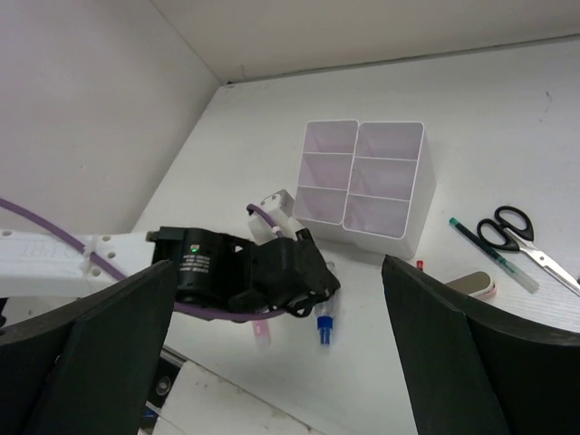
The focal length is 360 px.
**Question:** What's the extra depth of the surface at (97, 69) beyond the surface at (459, 18)? (Unit: metres)
**Answer:** 0.19 metres

**Question:** What is the depth value of the surface at (93, 303)? (Unit: metres)
**Answer:** 0.10 metres

**Question:** Camera-to-surface at (333, 155) range? (Unit: metres)
**Answer:** 0.55 metres

**Question:** Please tell me the depth of the surface at (37, 371) as seen from the camera. (Unit: metres)
**Answer:** 0.07 metres

**Question:** what depth is the surface at (353, 94) at
(Unit: metres)
**Answer:** 0.77 metres

**Question:** Find the depth of the surface at (311, 202). (Unit: metres)
**Answer:** 0.61 metres

**Question:** distance from the surface at (333, 155) to the surface at (93, 303)? (Unit: metres)
**Answer:** 0.49 metres

**Question:** How long would a straight line from the surface at (97, 69) to the surface at (459, 18) be? (Unit: metres)
**Answer:** 0.80 metres

